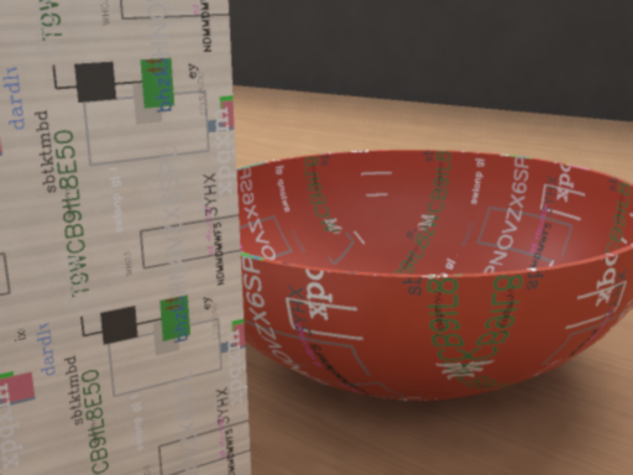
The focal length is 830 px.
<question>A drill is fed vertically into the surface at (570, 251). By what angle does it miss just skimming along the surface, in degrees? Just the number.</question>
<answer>33</answer>
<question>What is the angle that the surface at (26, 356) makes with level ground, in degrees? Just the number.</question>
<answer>90</answer>
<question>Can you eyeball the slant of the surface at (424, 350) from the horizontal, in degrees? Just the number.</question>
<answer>67</answer>
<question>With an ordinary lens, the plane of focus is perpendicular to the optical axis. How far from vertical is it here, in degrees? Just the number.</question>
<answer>17</answer>
